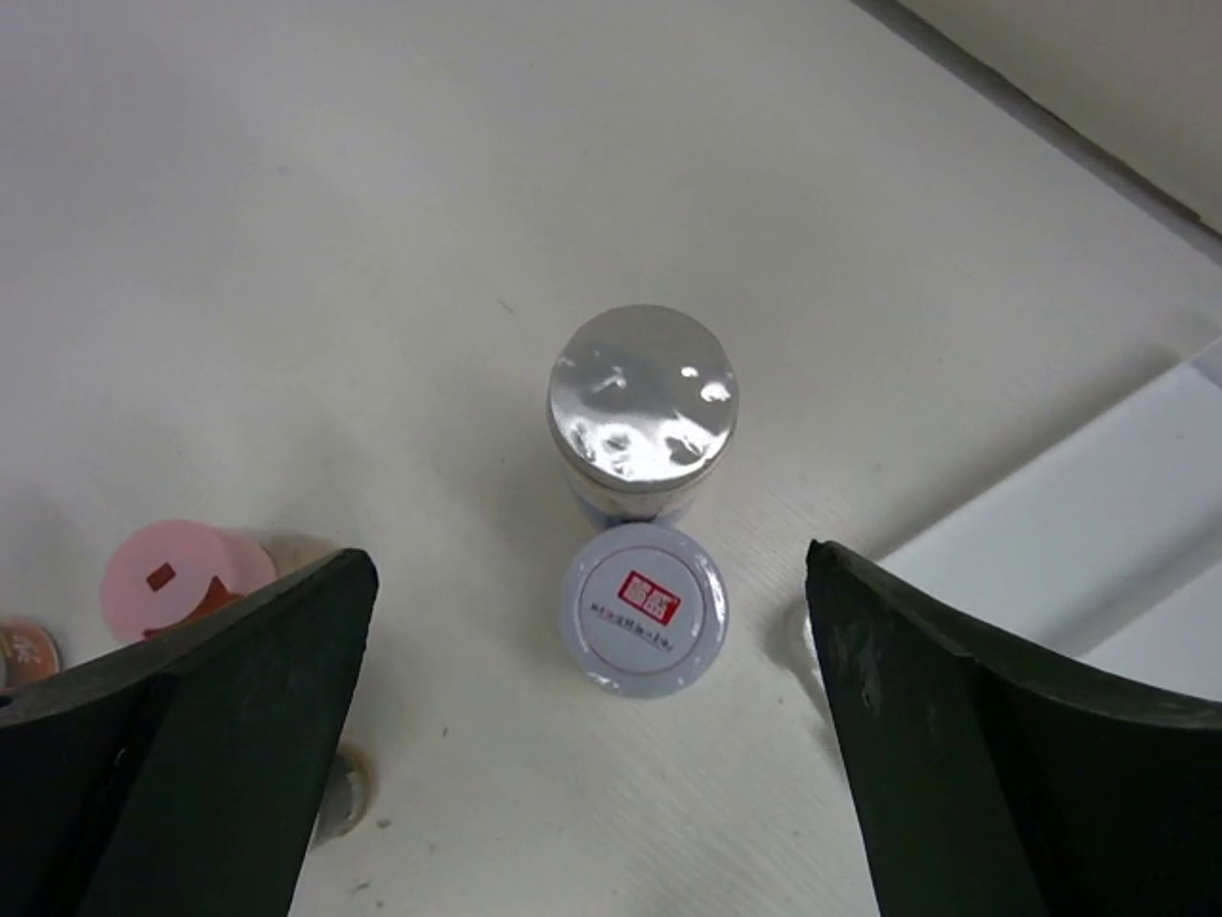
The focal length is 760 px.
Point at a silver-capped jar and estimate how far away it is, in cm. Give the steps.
Position in the image: (642, 392)
Endpoints: (548, 416), (736, 416)
Apparent size = 736 - 548 = 188 px
Real size ≈ 5.5 cm
Distance from the camera = focal length × real size / apparent size = 760 × 5.5 / 188 = 22.2 cm
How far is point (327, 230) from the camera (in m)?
0.40
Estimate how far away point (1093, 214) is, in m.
0.40
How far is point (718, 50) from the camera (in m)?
0.42
